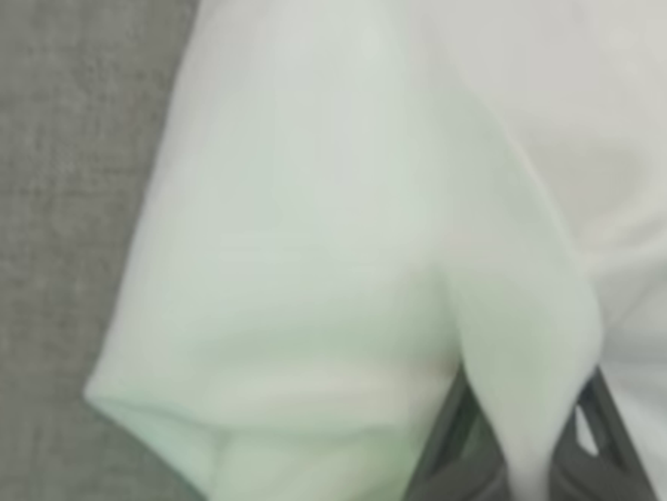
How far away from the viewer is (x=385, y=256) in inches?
4.27

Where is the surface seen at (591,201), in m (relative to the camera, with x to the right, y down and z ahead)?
(0.039, -0.008, 0.106)

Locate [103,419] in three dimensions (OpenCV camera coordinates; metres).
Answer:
(-0.033, 0.025, 0.114)

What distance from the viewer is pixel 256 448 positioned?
106 mm

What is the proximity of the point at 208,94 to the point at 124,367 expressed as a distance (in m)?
0.04

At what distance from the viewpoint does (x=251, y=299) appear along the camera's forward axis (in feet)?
0.36

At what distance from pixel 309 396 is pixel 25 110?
0.225 ft

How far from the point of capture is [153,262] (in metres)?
0.11

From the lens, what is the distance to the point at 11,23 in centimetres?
14.0

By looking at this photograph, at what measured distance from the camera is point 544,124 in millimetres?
112

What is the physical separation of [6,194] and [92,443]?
43 mm

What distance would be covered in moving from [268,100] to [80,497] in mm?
64

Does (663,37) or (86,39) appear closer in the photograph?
(663,37)

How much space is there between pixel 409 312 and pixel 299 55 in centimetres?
4.2

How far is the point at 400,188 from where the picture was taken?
0.11 metres

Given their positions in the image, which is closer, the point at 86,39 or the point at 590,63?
the point at 590,63

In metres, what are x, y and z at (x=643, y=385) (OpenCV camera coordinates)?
(0.045, 0.019, 0.099)

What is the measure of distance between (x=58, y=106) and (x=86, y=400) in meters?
0.05

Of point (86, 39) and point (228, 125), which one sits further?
point (86, 39)

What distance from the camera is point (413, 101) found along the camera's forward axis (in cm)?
11.4

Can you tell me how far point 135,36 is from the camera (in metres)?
0.13
